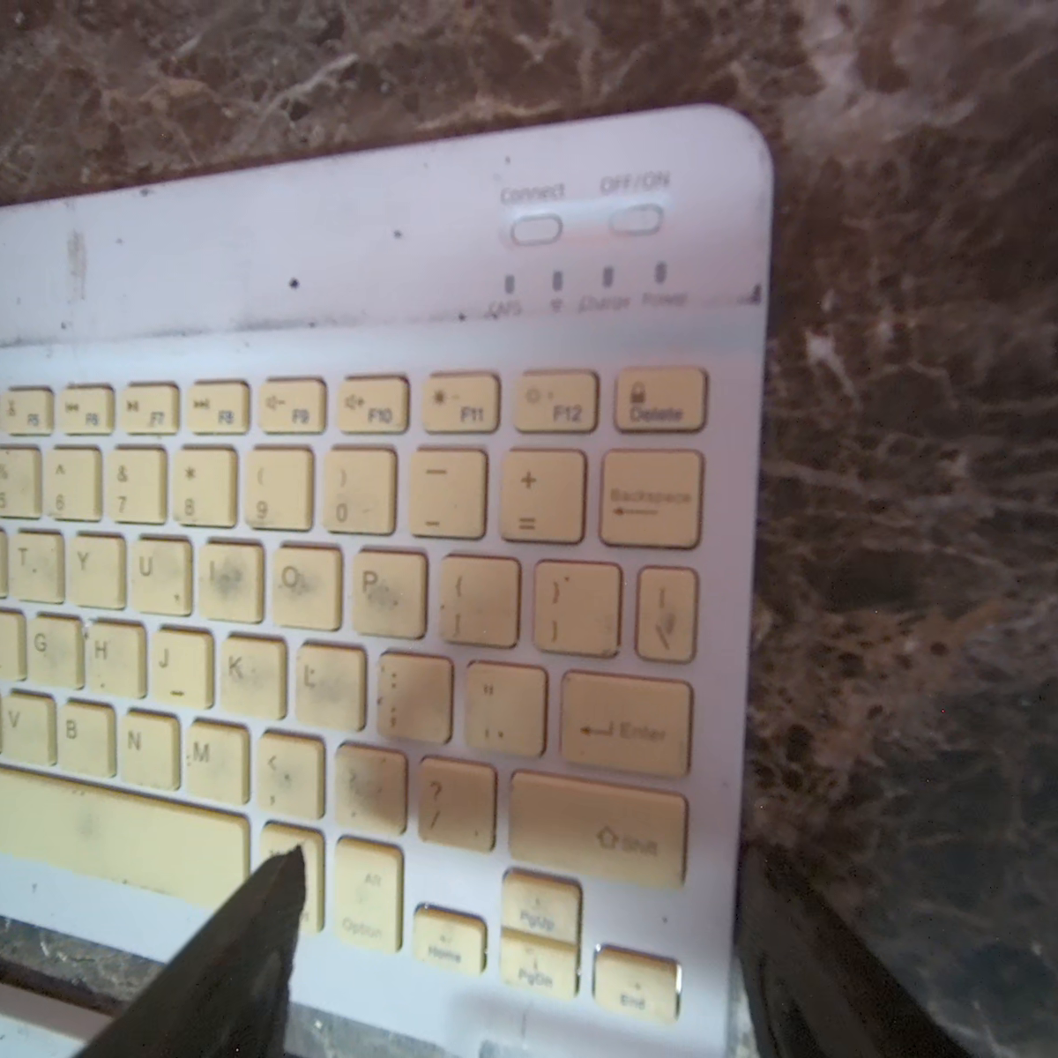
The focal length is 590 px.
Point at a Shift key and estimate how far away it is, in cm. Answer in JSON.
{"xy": [585, 828], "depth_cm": 9.8}
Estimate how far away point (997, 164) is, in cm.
8.4
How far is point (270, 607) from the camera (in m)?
0.114
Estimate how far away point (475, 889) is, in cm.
10.3
